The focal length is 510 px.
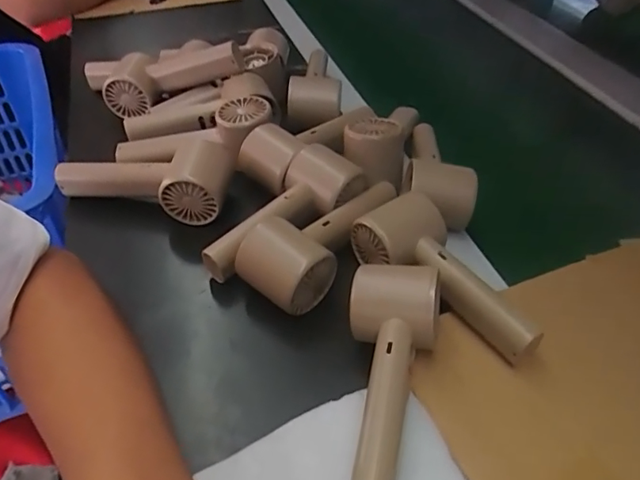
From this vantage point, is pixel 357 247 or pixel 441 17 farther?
pixel 441 17

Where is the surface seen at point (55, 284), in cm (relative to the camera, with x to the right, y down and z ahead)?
(-15.8, 2.7, 30.4)

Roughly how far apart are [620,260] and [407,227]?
179 millimetres

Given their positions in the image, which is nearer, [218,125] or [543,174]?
[218,125]

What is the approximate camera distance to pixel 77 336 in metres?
0.283

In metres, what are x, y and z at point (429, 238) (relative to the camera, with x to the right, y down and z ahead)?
(0.083, -0.002, 0.386)

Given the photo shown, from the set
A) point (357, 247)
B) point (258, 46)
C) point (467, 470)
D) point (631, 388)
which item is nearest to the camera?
point (467, 470)

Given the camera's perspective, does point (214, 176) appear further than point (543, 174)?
No

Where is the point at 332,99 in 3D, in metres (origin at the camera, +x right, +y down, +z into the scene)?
(0.013, -0.152, 0.550)

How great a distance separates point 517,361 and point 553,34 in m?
0.695

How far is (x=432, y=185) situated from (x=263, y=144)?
0.158 metres

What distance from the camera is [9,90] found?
734mm

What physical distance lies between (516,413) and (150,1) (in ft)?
2.712

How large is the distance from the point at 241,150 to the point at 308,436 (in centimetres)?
27.4

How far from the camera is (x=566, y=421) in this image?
320mm

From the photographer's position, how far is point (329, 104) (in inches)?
21.69

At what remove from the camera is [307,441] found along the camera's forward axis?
1.025 feet

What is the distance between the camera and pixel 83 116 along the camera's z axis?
0.636m

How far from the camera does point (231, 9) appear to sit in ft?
2.799

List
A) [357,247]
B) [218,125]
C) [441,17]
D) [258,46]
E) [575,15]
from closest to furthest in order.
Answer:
1. [357,247]
2. [218,125]
3. [258,46]
4. [441,17]
5. [575,15]

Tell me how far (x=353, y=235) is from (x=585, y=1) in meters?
1.265

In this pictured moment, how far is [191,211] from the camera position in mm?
447

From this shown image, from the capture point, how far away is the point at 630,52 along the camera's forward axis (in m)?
1.071
